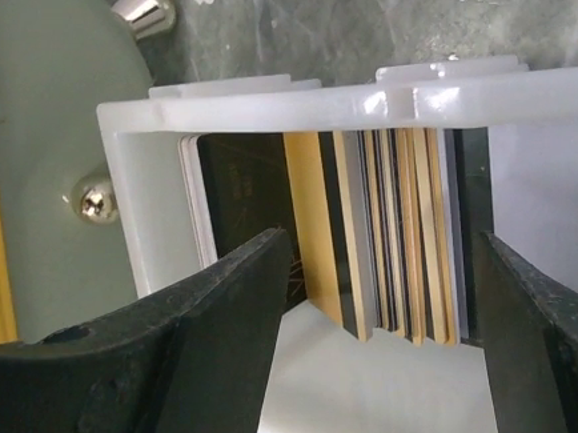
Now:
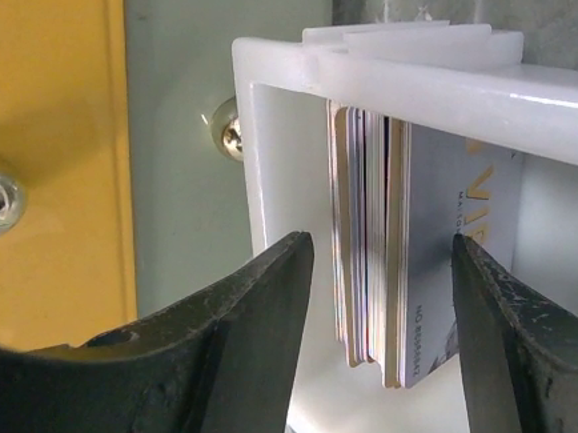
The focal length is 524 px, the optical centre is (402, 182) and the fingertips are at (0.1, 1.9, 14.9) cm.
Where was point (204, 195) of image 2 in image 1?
[72, 261]
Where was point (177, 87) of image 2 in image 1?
[36, 173]
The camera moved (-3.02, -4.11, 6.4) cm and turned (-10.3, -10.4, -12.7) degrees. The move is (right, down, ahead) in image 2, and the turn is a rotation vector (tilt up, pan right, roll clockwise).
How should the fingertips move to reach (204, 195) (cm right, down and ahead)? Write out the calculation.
Same point in image 1: (72, 261)
Lens distortion: small
Corrected for the turn = (72, 261) rotated by (10.3, 10.4, 12.7) degrees = (193, 106)
Disparity in y = 106 - 195 = -89 px
Pixels from centre = 106 - 182 = -76 px
Depth = (focal length * move down - pixels from centre * move ahead) / disparity = (524 * (-4.11) - (-76) * 6.4) / (-89) = (-2153.64 - (-486.4)) / (-89) = -1667.24 / (-89) = 18.7 cm
Right of the camera = (x - centre x) * depth / focal length = (204 - 402) * 18.7 / 524 = -7.1 cm
Down from the camera = (y - centre y) * depth / focal length = (195 - 182) * 18.7 / 524 = 0.5 cm
From the fingertips = (right, down, depth) - fingertips = (-7.1, 0.5, 18.7) - (0.1, 1.9, 14.9) = (-7.2, -1.4, 3.8) cm
Would the fingertips close on that exact spot? no
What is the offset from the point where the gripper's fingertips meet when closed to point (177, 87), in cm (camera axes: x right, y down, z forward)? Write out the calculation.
Same point in image 1: (36, 173)
Lens distortion: small
Corrected for the turn = (36, 173) rotated by (10.3, 10.4, 12.7) degrees = (173, 18)
Disparity in y = 18 - 87 = -69 px
Pixels from centre = 18 - 182 = -164 px
Depth = (focal length * move down - pixels from centre * move ahead) / disparity = (524 * (-4.11) - (-164) * 6.4) / (-69) = (-2153.64 - (-1049.6)) / (-69) = -1104.04 / (-69) = 16.0 cm
Right of the camera = (x - centre x) * depth / focal length = (177 - 402) * 16.0 / 524 = -6.9 cm
Down from the camera = (y - centre y) * depth / focal length = (87 - 182) * 16.0 / 524 = -2.9 cm
From the fingertips = (right, down, depth) - fingertips = (-6.9, -2.9, 16.0) - (0.1, 1.9, 14.9) = (-7.0, -4.8, 1.1) cm
Would the fingertips close on that exact spot? no
